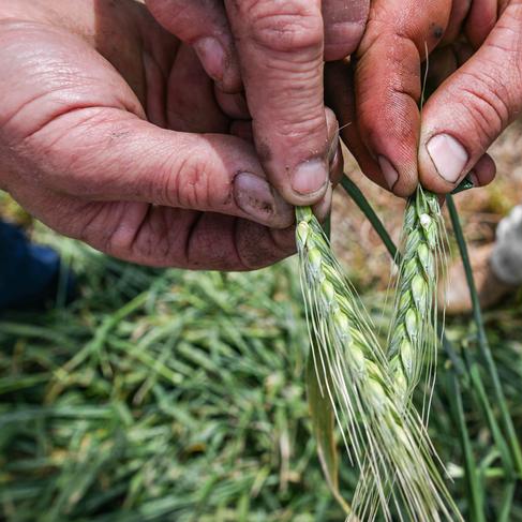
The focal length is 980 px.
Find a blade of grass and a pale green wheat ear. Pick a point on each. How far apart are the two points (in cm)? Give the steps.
Blade of grass: at (485, 344), depth ≈ 35.1 cm
Pale green wheat ear: at (417, 296), depth ≈ 30.1 cm
Difference in the image plane ≈ 3.4 cm
Depth difference = 35.1 − 30.1 = 5.0 cm
Total distance = √(difference in the image plane² + depth difference²) = √(3.4² + 5.0²) = 6.0 cm
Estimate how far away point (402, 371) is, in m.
0.297
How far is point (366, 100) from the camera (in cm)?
32.5
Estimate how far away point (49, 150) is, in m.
0.320
